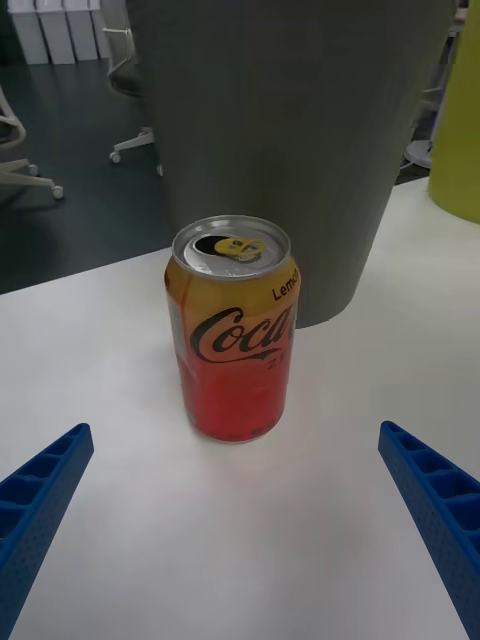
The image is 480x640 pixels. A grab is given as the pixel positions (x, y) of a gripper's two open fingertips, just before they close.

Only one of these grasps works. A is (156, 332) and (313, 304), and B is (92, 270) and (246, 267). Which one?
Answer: A

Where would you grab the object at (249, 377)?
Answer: [[147, 302], [318, 297]]

